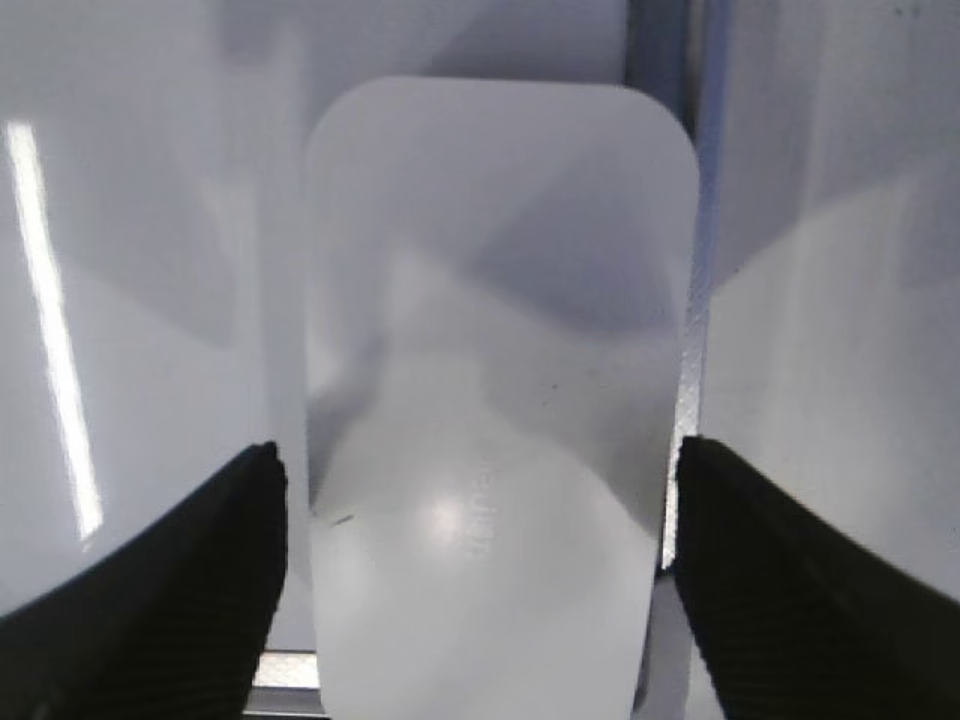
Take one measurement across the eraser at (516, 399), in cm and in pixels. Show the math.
Actual size ≈ 6.5 cm
Edge pixels: (307, 398), (673, 401)
Size in pixels = √((673 - 307)² + (401 - 398)²) = 366 px
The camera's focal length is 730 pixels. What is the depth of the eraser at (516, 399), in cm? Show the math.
Distance from the camera = focal length · actual size / size in pixels = 730 · 6.5 / 366 = 13.0 cm
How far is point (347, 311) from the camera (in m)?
0.126
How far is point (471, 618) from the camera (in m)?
0.145
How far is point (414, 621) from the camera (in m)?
0.146
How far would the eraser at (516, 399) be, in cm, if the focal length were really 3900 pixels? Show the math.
Distance from the camera = focal length · actual size / size in pixels = 3900 · 6.5 / 366 = 69.3 cm
